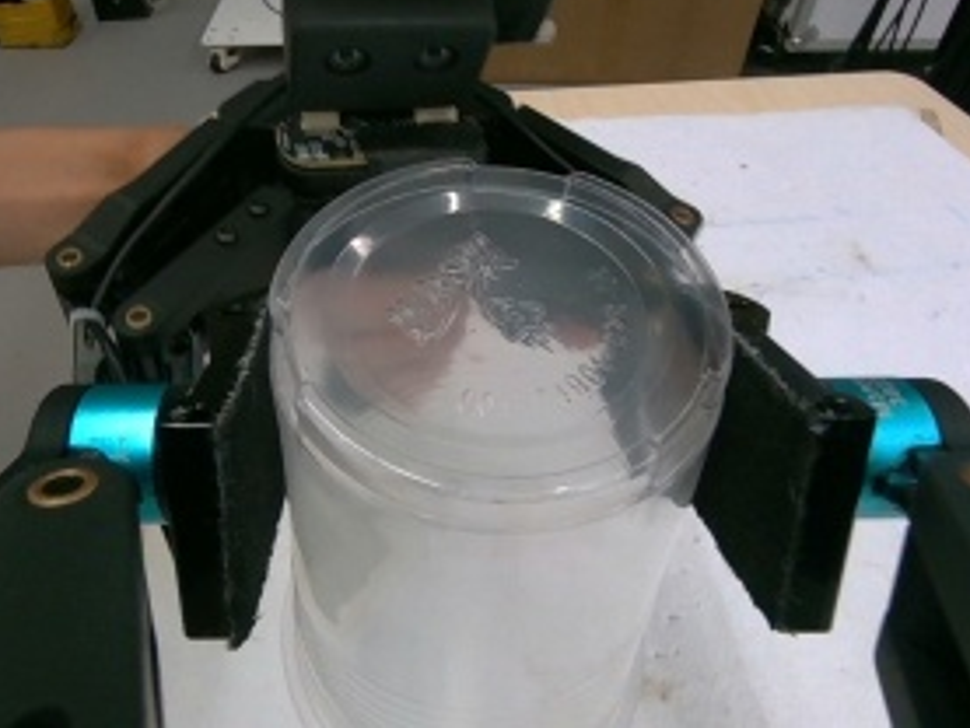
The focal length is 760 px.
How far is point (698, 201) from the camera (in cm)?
46.9
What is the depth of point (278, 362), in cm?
8.8
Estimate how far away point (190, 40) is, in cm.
222.4
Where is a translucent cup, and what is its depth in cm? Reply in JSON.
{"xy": [499, 341], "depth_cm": 8.7}
